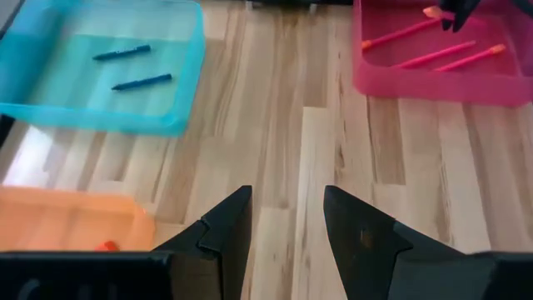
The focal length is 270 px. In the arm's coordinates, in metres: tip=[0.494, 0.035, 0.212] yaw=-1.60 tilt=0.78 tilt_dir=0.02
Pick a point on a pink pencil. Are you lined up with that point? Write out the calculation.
Pink pencil: at (419, 61)
Spot straight below the gripper: (287, 249)
Offset right in the image ≈ 0.200 m
Offset up in the image ≈ 0.257 m
Image right, in the arm's axes = (cos(yaw), sin(yaw)) = (cos(-1.60), sin(-1.60)) = (-0.029, -1.000)
Image up, in the arm's axes = (-sin(yaw), cos(yaw)) = (1.000, -0.029)
Move = offset right × image right + offset up × image up = 0.200 × (-0.029, -1.000) + 0.257 × (1.000, -0.029) = (0.251, -0.207) m
Target = tip + move = (0.494, 0.035) + (0.251, -0.207) = (0.745, -0.172) m
Distance to move = √(0.251² + (-0.207)²) = 0.325 m
Lined up (within 0.02 m)? 0.325 ≥ 0.02, so no
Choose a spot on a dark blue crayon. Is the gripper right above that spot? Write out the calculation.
Dark blue crayon: at (165, 77)
Spot straight below the gripper: (287, 249)
Offset right in the image ≈ -0.174 m
Offset up in the image ≈ 0.238 m
Image right, in the arm's axes = (cos(yaw), sin(yaw)) = (cos(-1.60), sin(-1.60)) = (-0.029, -1.000)
Image up, in the arm's axes = (-sin(yaw), cos(yaw)) = (1.000, -0.029)
Move = offset right × image right + offset up × image up = -0.174 × (-0.029, -1.000) + 0.238 × (1.000, -0.029) = (0.243, 0.167) m
Target = tip + move = (0.494, 0.035) + (0.243, 0.167) = (0.737, 0.202) m
Distance to move = √(0.243² + 0.167²) = 0.295 m
Lined up (within 0.02 m)? 0.295 ≥ 0.02, so no
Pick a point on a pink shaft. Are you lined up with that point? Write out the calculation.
Pink shaft: at (417, 27)
Spot straight below the gripper: (287, 249)
Offset right in the image ≈ 0.211 m
Offset up in the image ≈ 0.321 m
Image right, in the arm's axes = (cos(yaw), sin(yaw)) = (cos(-1.60), sin(-1.60)) = (-0.029, -1.000)
Image up, in the arm's axes = (-sin(yaw), cos(yaw)) = (1.000, -0.029)
Move = offset right × image right + offset up × image up = 0.211 × (-0.029, -1.000) + 0.321 × (1.000, -0.029) = (0.315, -0.220) m
Target = tip + move = (0.494, 0.035) + (0.315, -0.220) = (0.809, -0.185) m
Distance to move = √(0.315² + (-0.220)²) = 0.384 m
Lined up (within 0.02 m)? 0.384 ≥ 0.02, so no
